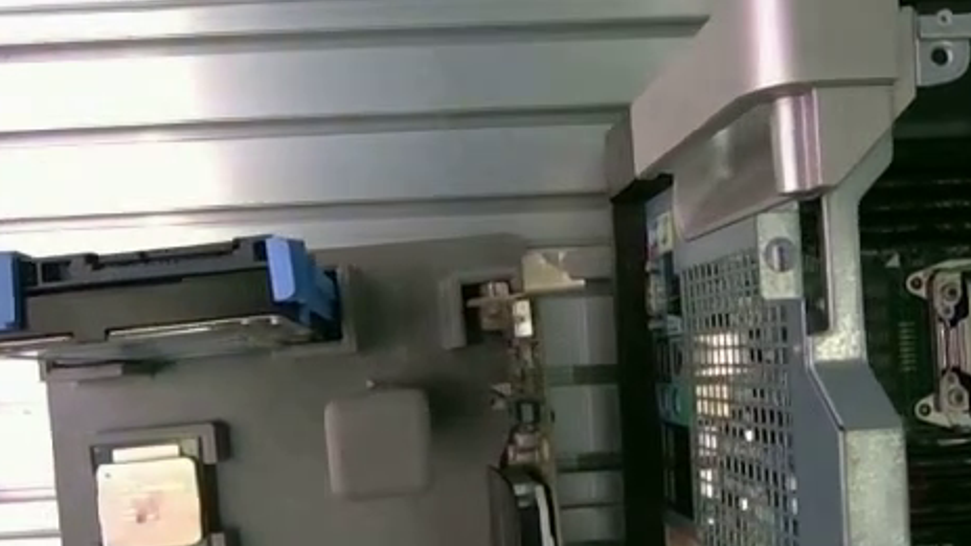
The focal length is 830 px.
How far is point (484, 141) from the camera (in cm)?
37.7
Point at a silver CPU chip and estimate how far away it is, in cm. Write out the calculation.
Pixel: (151, 513)
Edge pixels: (99, 509), (202, 499)
Apparent size = sqrt((202 - 99)^2 + (509 - 499)^2) = 103 px
Physical size ≈ 4.3 cm
Distance from the camera = focal length * physical size / apparent size = 830 * 4.3 / 103 = 34.7 cm
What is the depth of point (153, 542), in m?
0.346
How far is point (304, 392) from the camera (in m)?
0.363
